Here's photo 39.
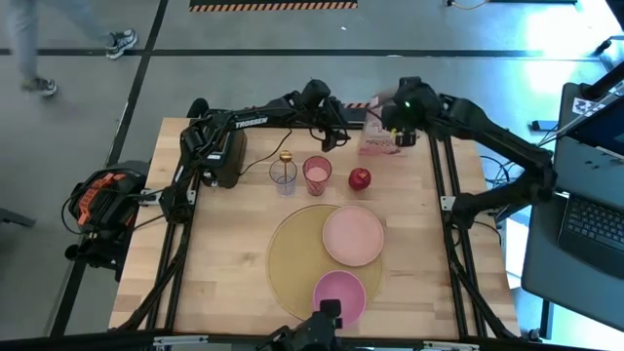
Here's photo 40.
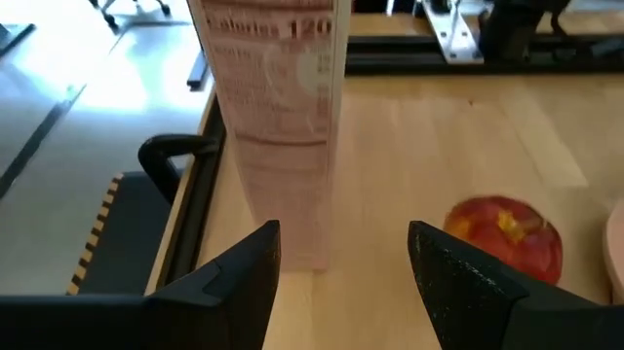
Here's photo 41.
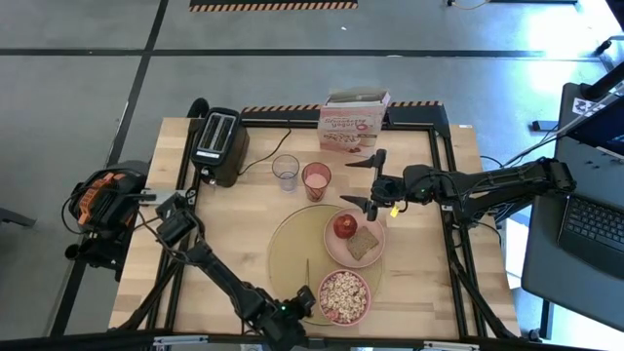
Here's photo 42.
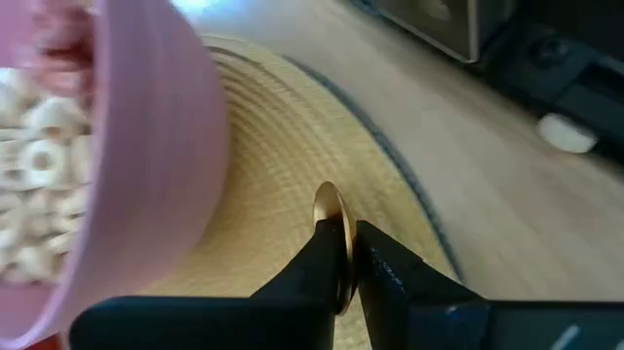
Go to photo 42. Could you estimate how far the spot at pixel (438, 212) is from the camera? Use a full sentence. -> Seen from the camera, the spot at pixel (438, 212) lies at a depth of 11.0 cm.
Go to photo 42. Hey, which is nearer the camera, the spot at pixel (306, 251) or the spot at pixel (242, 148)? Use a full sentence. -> Weighing the spot at pixel (306, 251) against the spot at pixel (242, 148) for camera distance, the nearer is the spot at pixel (306, 251).
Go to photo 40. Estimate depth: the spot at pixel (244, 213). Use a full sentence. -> Looking through the camera, the spot at pixel (244, 213) is about 30.2 cm away.
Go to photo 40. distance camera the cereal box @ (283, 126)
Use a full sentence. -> The cereal box @ (283, 126) lies at roughly 12.7 cm from the camera.
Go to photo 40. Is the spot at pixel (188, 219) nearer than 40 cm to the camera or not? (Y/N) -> Y
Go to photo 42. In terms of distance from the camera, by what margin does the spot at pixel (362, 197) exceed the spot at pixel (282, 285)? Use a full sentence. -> With the spot at pixel (282, 285) set to zero depth, the spot at pixel (362, 197) sits at 5.8 cm.
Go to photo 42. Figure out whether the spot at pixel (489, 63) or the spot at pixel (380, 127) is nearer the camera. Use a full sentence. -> Between the spot at pixel (380, 127) and the spot at pixel (489, 63), the one closer to the camera is the spot at pixel (489, 63).
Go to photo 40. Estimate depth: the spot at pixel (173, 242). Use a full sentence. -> The distance from the camera to the spot at pixel (173, 242) is 27.6 cm.
